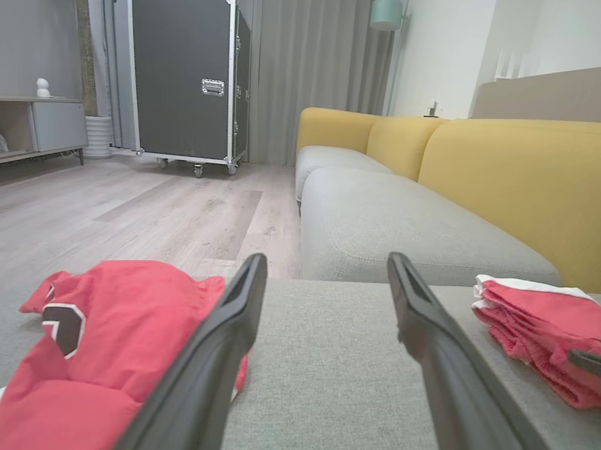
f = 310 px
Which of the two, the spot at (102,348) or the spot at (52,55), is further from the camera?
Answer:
spot at (52,55)
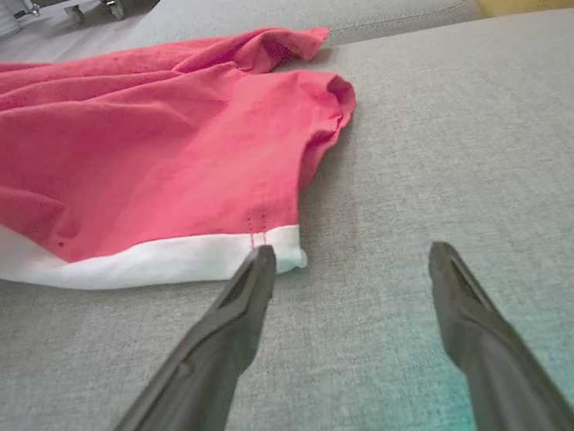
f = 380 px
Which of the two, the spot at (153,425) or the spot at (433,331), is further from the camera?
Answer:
spot at (433,331)
